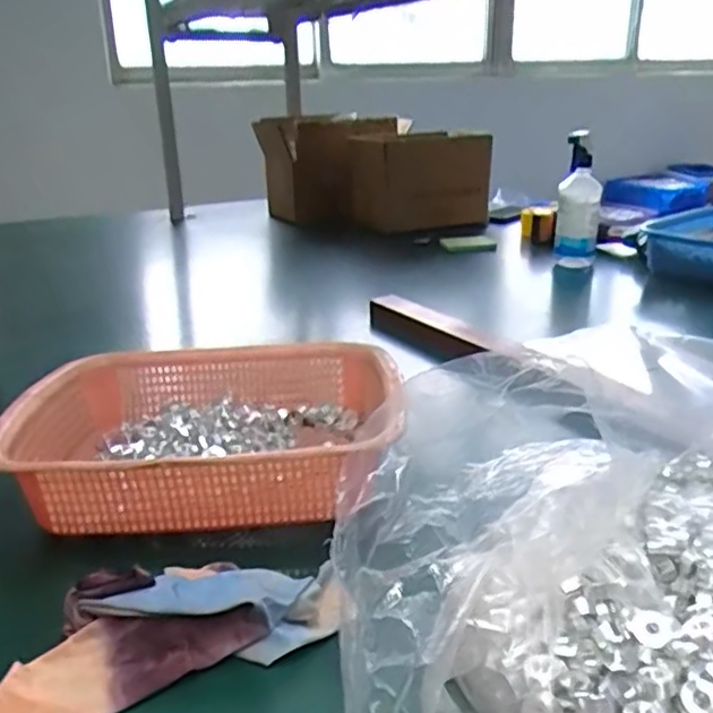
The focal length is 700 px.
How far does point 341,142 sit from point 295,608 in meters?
1.13

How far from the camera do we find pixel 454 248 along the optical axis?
50.02 inches

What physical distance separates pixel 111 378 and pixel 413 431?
0.33m

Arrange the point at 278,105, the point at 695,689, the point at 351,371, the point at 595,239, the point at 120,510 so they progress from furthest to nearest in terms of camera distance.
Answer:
1. the point at 278,105
2. the point at 595,239
3. the point at 351,371
4. the point at 120,510
5. the point at 695,689

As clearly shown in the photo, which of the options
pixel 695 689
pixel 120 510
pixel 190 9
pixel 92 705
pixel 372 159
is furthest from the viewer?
pixel 372 159

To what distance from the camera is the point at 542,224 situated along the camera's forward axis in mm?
1271

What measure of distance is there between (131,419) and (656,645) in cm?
45.6

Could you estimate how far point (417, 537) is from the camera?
0.39m

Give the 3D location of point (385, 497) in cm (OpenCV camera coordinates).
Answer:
(1.6, 8.0, 39.7)

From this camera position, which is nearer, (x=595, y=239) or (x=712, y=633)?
(x=712, y=633)

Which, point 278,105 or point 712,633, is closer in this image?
point 712,633

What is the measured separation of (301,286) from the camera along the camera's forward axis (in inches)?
59.20

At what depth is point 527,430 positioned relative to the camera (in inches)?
19.17

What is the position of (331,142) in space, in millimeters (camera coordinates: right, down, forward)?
(-51, -427, 1388)

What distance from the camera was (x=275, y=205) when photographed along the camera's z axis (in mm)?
1494

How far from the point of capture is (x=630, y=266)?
4.006 ft

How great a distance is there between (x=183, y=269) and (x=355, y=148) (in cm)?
44.3

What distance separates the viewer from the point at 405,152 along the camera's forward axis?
136.6 centimetres

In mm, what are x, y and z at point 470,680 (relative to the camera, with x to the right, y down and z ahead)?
(58, 164, 353)

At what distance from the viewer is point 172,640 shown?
0.39 metres

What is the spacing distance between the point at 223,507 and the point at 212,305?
1058 mm

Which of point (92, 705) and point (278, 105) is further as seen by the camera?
point (278, 105)

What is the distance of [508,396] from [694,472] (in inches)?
6.80
